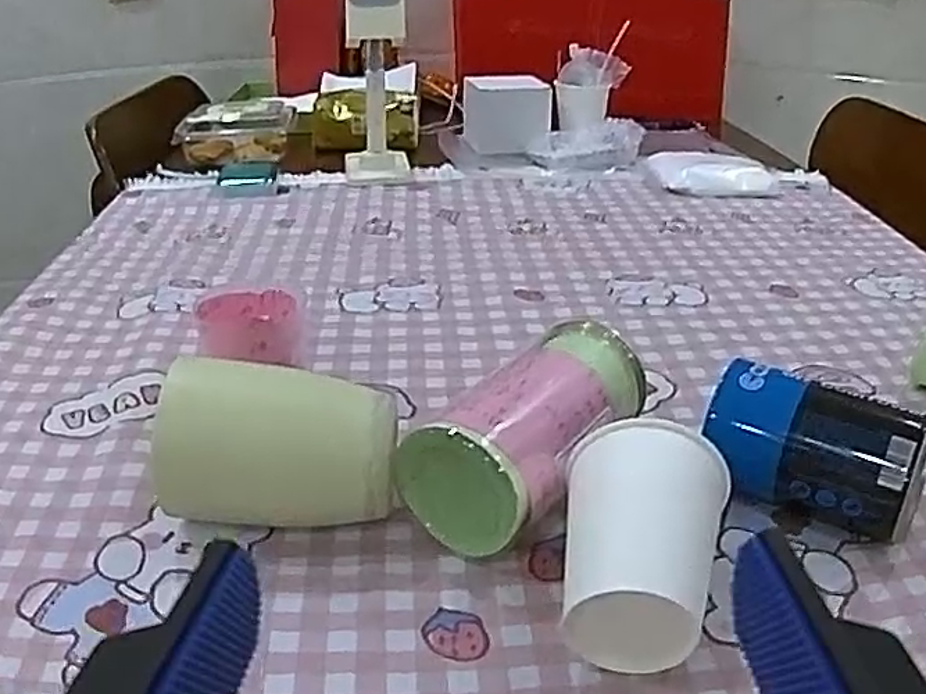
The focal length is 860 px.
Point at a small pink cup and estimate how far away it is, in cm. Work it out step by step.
Position in the image: (250, 326)
Edges: (196, 327), (301, 327)
Apparent span = 301 - 196 = 105 px
Real span ≈ 5.9 cm
Distance = focal length · real span / apparent span = 860 · 5.9 / 105 = 48.3 cm
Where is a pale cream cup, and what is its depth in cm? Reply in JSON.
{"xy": [271, 444], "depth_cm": 35.7}
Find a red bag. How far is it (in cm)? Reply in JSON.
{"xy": [597, 28], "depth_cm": 119.7}
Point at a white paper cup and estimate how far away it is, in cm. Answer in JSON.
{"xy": [642, 548], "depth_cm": 31.0}
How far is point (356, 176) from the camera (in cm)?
93.7
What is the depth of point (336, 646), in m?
0.330
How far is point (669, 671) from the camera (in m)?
0.319
